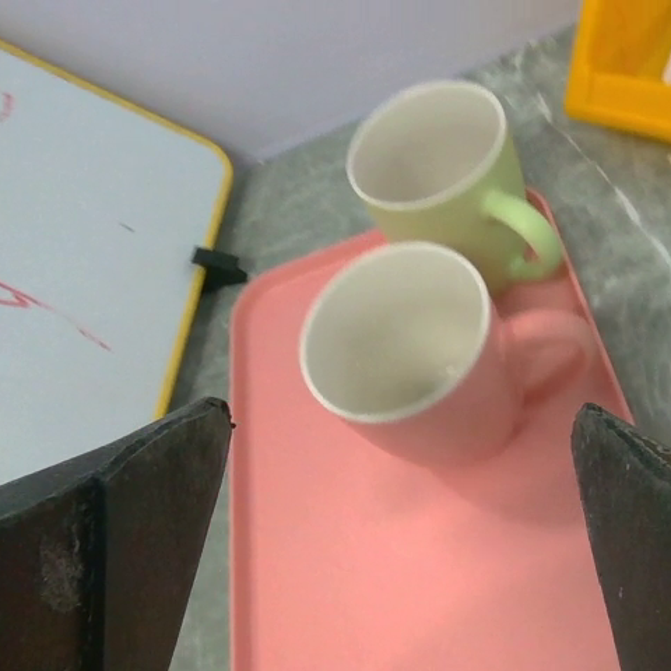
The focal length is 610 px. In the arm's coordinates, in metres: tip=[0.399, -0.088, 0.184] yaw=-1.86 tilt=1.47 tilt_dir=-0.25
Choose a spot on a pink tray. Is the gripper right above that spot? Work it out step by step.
Pink tray: pixel (390, 587)
Going straight down, the gripper lands at: (526, 560)
Gap right in the picture ~ -0.068 m
Gap up in the picture ~ -0.009 m
Picture right, in the arm's axes = (cos(yaw), sin(yaw)) = (cos(-1.86), sin(-1.86)) = (-0.285, -0.958)
Picture up, in the arm's axes = (-sin(yaw), cos(yaw)) = (0.958, -0.285)
Move = gap right * picture right + gap up * picture up = -0.068 * (-0.285, -0.958) + (-0.009) * (0.958, -0.285) = (0.011, 0.068) m
Target = tip + move = (0.399, -0.088) + (0.011, 0.068) = (0.410, -0.020) m
Length of the move = sqrt(0.011**2 + 0.068**2) = 0.069 m
Lined up (within 0.02 m)? 0.069 >= 0.02, so no
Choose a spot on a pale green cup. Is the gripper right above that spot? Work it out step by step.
Pale green cup: pixel (439, 168)
Going straight down, the gripper lands at: (526, 560)
Gap right in the picture ~ -0.020 m
Gap up in the picture ~ 0.198 m
Picture right, in the arm's axes = (cos(yaw), sin(yaw)) = (cos(-1.86), sin(-1.86)) = (-0.285, -0.958)
Picture up, in the arm's axes = (-sin(yaw), cos(yaw)) = (0.958, -0.285)
Move = gap right * picture right + gap up * picture up = -0.020 * (-0.285, -0.958) + 0.198 * (0.958, -0.285) = (0.195, -0.037) m
Target = tip + move = (0.399, -0.088) + (0.195, -0.037) = (0.594, -0.125) m
Length of the move = sqrt(0.195**2 + (-0.037)**2) = 0.198 m
Lined up (within 0.02 m)? 0.198 >= 0.02, so no
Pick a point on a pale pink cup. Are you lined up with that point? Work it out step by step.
Pale pink cup: pixel (418, 357)
Going straight down, the gripper lands at: (526, 560)
Gap right in the picture ~ -0.037 m
Gap up in the picture ~ 0.089 m
Picture right, in the arm's axes = (cos(yaw), sin(yaw)) = (cos(-1.86), sin(-1.86)) = (-0.285, -0.958)
Picture up, in the arm's axes = (-sin(yaw), cos(yaw)) = (0.958, -0.285)
Move = gap right * picture right + gap up * picture up = -0.037 * (-0.285, -0.958) + 0.089 * (0.958, -0.285) = (0.096, 0.010) m
Target = tip + move = (0.399, -0.088) + (0.096, 0.010) = (0.495, -0.078) m
Length of the move = sqrt(0.096**2 + 0.010**2) = 0.097 m
Lined up (within 0.02 m)? 0.097 >= 0.02, so no
